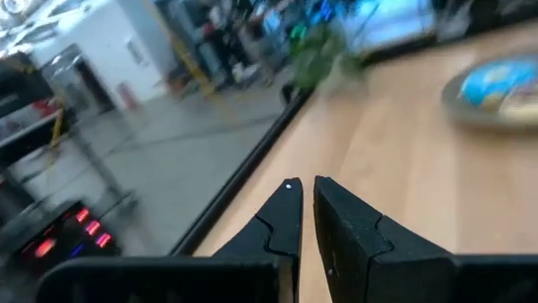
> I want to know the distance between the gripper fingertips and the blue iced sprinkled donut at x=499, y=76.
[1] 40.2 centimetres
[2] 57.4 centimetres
1
